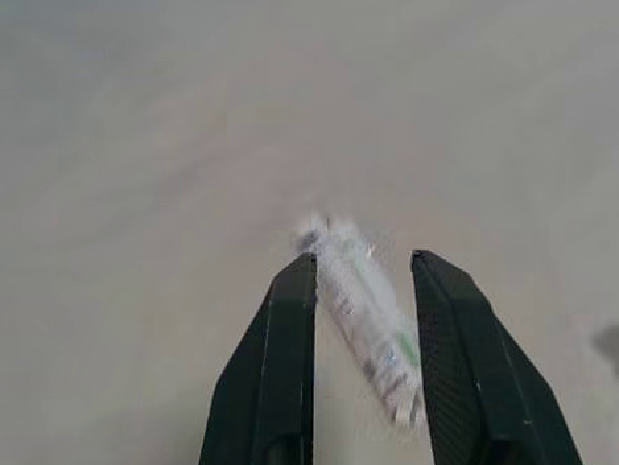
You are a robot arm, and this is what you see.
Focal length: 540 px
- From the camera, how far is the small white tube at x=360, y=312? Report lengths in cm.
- 30.5 centimetres
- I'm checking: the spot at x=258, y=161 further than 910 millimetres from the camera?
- No
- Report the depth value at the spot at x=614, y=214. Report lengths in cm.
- 32.9 centimetres
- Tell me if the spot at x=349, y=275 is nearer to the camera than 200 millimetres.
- No
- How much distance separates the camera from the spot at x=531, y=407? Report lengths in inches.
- 2.7 inches
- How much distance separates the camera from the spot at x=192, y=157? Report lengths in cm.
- 42.2 centimetres
